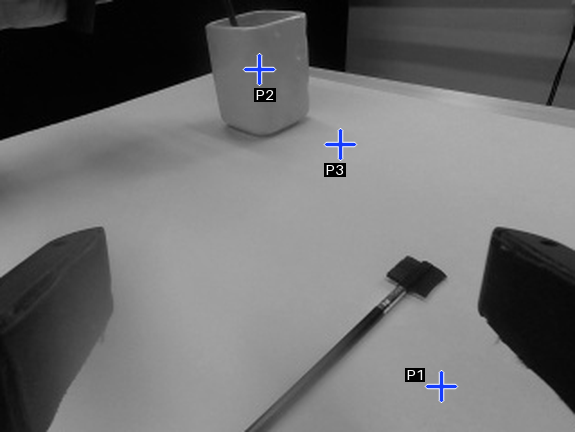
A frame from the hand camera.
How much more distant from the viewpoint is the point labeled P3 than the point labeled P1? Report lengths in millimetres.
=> 209
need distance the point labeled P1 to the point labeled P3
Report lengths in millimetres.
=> 255
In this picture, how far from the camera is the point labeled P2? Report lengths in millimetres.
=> 372
